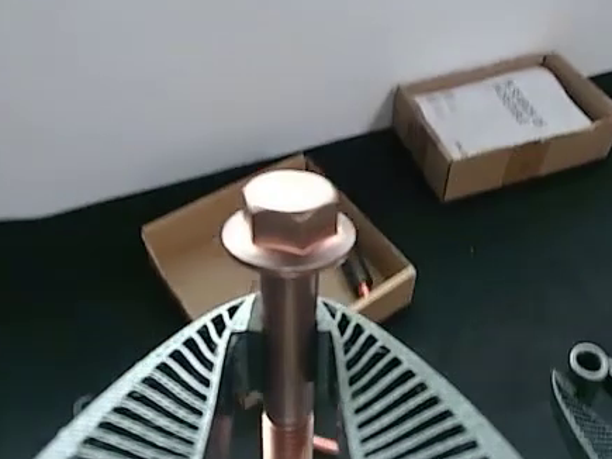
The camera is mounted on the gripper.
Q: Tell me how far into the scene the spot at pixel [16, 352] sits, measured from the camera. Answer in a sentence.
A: The z-distance from the camera to the spot at pixel [16, 352] is 526 mm.
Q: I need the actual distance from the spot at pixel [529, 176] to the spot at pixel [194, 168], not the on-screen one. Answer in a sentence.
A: The spot at pixel [194, 168] lies at a distance from the spot at pixel [529, 176] of about 359 mm.
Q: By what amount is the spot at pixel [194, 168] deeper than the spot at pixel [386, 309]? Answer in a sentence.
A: With the spot at pixel [386, 309] set to zero depth, the spot at pixel [194, 168] sits at 115 mm.
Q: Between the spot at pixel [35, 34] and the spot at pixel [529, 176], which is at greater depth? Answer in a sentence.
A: Of the two, the spot at pixel [35, 34] and the spot at pixel [529, 176], the farther is the spot at pixel [529, 176].
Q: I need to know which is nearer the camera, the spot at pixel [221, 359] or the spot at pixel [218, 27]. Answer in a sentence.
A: Between the spot at pixel [221, 359] and the spot at pixel [218, 27], the one more in the foreground is the spot at pixel [221, 359].
